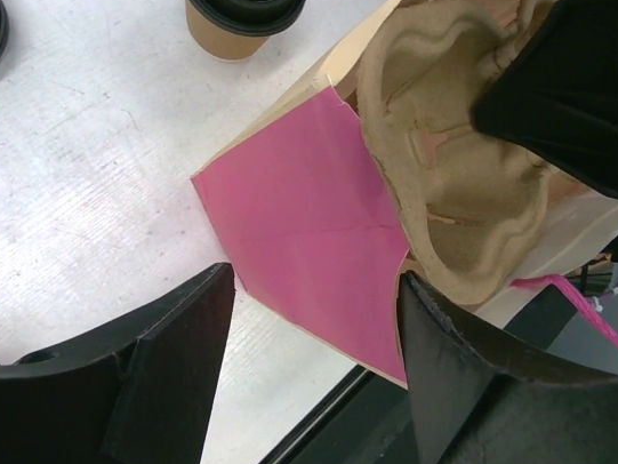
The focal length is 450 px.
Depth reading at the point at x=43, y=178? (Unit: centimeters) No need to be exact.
34 cm.

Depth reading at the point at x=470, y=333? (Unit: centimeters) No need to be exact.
9 cm.

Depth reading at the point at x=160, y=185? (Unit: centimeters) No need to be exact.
37 cm.

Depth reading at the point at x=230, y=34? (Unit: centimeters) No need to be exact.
31 cm.

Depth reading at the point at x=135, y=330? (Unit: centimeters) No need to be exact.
9 cm.

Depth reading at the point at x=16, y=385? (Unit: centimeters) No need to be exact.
5 cm.

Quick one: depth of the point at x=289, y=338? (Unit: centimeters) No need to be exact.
40 cm.

